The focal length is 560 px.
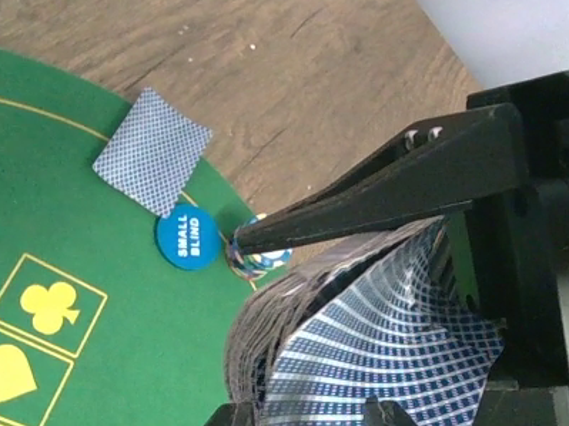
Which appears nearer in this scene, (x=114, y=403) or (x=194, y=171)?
(x=114, y=403)

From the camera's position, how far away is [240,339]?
4.63 inches

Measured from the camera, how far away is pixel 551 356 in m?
0.146

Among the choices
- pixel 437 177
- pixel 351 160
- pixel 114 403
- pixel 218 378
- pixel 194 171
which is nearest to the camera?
pixel 437 177

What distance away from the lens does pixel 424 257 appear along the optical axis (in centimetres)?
15.3

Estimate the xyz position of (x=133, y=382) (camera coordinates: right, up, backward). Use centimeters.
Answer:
(-9.4, -10.6, -34.9)

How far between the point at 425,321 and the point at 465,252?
0.135ft

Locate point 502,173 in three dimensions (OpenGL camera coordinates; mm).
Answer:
(54, 10, -135)

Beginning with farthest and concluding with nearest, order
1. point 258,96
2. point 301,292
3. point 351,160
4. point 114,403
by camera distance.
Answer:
point 351,160 > point 258,96 > point 114,403 > point 301,292

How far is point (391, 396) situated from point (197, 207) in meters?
0.303

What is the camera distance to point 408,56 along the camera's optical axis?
2.135ft

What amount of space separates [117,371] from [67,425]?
41mm

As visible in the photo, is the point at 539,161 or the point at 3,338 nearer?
the point at 539,161

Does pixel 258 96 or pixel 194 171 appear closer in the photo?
pixel 194 171

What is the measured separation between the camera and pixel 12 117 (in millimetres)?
361

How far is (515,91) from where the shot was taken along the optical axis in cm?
15.4

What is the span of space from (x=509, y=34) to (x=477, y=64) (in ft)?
0.194

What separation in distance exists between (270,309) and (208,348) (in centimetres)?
28.8

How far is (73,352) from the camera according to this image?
1.099ft

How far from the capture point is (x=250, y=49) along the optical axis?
1.659 feet

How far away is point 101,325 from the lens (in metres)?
0.350

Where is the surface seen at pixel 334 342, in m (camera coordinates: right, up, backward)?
(0.011, -0.028, -0.119)

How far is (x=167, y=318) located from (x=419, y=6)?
0.527m
